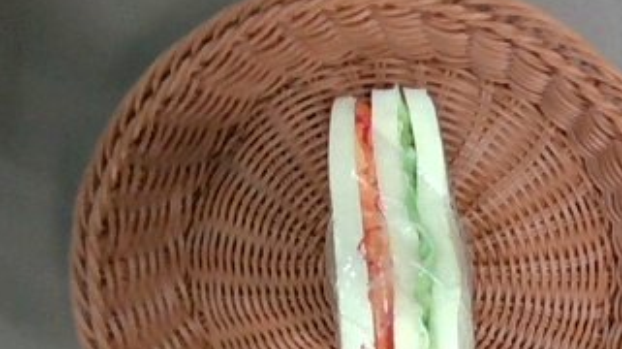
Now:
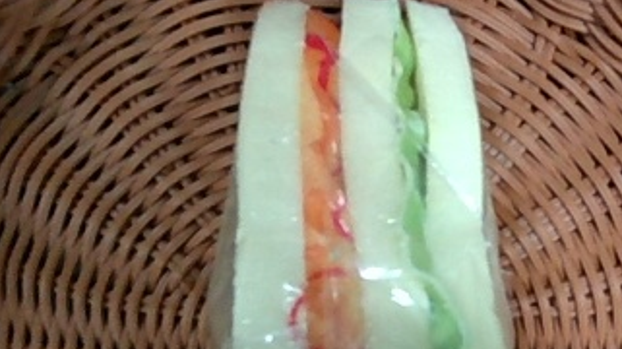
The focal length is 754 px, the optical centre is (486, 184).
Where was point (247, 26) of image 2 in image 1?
[327, 111]
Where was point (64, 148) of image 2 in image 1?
[245, 189]
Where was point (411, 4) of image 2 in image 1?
[406, 89]
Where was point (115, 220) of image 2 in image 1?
[276, 222]
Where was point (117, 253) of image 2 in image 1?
[280, 239]
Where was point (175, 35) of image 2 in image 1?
[292, 121]
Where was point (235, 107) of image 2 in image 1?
[326, 155]
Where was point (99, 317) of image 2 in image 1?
[276, 274]
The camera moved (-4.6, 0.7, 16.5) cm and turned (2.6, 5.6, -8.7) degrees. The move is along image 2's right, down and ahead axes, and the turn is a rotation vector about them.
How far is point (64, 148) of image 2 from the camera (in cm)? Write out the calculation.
Same point in image 1: (245, 189)
Lens distortion: small
Corrected for the turn = (245, 189) rotated by (-2.6, -5.6, 8.7) degrees = (161, 180)
Shift in x = 161 - 64 = 97 px
Pixels from centre = 161 - 486 = -325 px
Depth = (focal length * move right - pixels from centre * move ahead) / shift = (754 * (-4.6) - (-325) * 16.5) / 97 = (-3468.4 - (-5362.5)) / 97 = 1894.1 / 97 = 19.5 cm
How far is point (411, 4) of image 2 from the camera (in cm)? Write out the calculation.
Same point in image 1: (406, 89)
Lens distortion: small
Corrected for the turn = (406, 89) rotated by (-2.6, -5.6, 8.7) degrees = (344, 106)
Shift in y = 106 - 4 = 102 px
Pixels from centre = 106 - 184 = -78 px
Depth = (focal length * move down - pixels from centre * move ahead) / shift = (754 * 0.7 - (-78) * 16.5) / 102 = (527.8 - (-1287)) / 102 = 1814.8 / 102 = 17.8 cm
